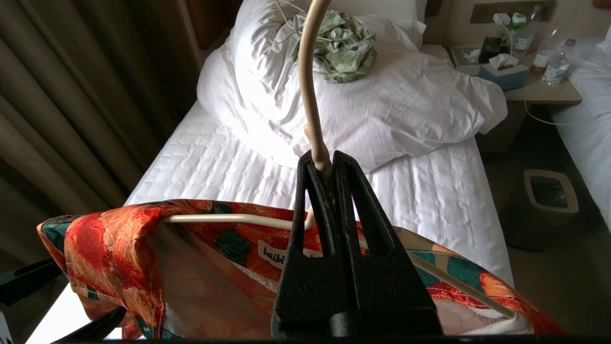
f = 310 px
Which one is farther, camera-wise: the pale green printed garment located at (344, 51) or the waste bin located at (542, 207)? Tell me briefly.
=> the waste bin
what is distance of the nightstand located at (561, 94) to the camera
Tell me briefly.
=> It's 129.8 cm away.
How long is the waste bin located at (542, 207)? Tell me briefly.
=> 36.6 cm.
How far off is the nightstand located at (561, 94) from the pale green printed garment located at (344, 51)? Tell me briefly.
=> The distance is about 106.6 cm.
